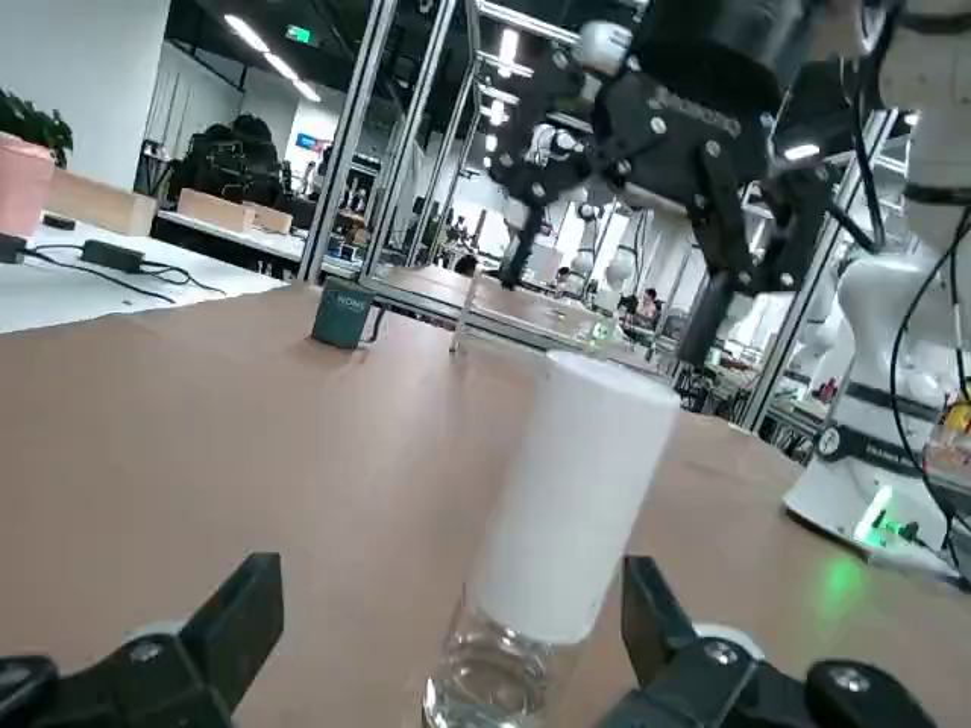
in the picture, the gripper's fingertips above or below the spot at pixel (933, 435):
Below.
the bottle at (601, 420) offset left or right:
2.1 inches right.
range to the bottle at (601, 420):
9.3 inches.
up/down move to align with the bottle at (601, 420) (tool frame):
0.8 inches up.
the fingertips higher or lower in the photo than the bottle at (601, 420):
Lower.
